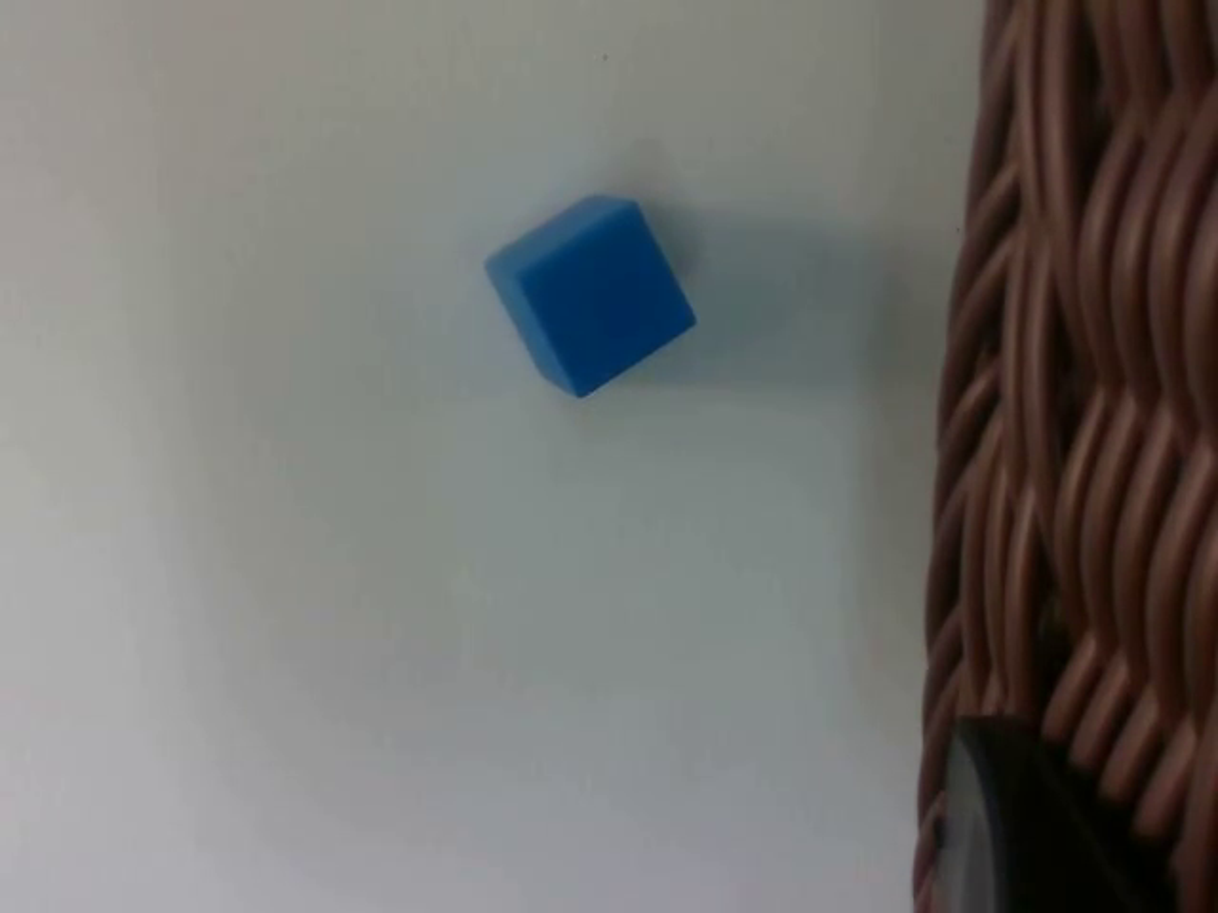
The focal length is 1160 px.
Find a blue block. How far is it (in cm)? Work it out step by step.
Location: (590, 293)
Endpoints: (552, 219), (630, 365)
Size in the image = sqrt((630 - 552)^2 + (365 - 219)^2) = 166 px
True size: about 3.6 cm
Depth = focal length * true size / size in the image = 1160 * 3.6 / 166 = 25.2 cm
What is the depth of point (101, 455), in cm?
23.9
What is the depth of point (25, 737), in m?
0.246
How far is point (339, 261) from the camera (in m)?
0.245
